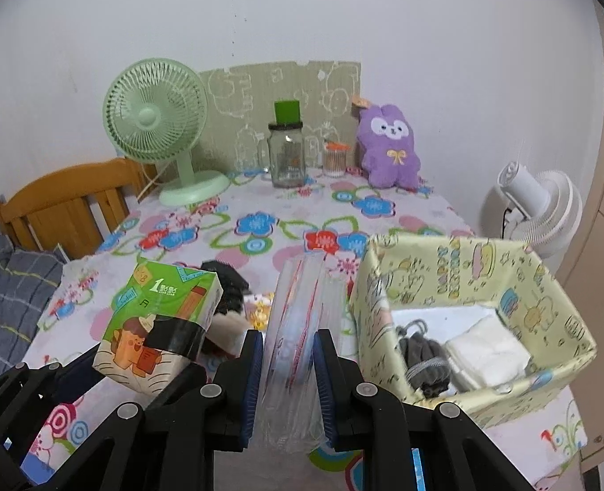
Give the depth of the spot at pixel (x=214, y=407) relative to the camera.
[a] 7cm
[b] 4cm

a

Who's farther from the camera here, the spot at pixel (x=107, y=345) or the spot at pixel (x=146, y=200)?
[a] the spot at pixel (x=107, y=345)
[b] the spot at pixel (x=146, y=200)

b

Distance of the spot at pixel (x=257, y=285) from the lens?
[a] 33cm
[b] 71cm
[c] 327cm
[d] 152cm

a

